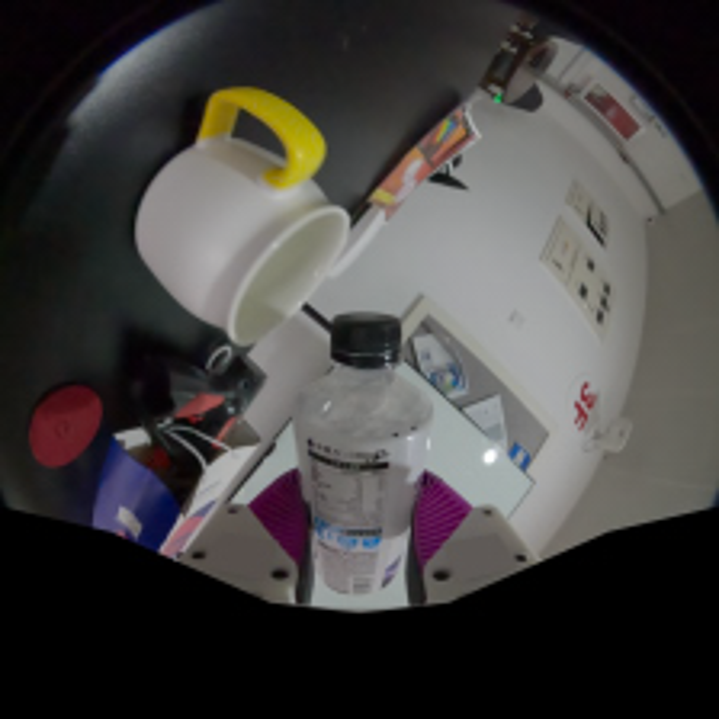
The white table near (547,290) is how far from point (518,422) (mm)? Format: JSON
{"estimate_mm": 764}

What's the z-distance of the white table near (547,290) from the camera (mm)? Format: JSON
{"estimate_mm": 1307}

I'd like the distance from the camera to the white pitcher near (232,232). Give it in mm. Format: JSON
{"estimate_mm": 83}

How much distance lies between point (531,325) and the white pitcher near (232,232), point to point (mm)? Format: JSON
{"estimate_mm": 1533}

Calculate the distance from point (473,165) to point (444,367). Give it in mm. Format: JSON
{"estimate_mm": 1281}

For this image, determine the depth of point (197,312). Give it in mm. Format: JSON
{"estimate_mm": 105}

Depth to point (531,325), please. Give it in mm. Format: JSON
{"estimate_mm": 1281}

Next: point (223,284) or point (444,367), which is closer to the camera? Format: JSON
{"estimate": "point (223,284)"}

